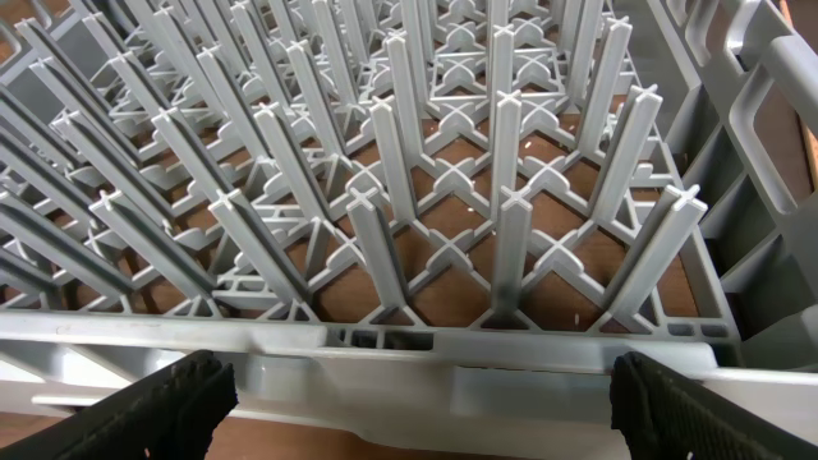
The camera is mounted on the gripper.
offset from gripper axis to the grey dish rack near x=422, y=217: 0.6 centimetres right, 3.0 centimetres down.
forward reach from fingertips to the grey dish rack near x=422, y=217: 15.4 centimetres.
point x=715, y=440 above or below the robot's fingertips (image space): Below.
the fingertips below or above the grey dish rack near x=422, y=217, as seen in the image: Below.
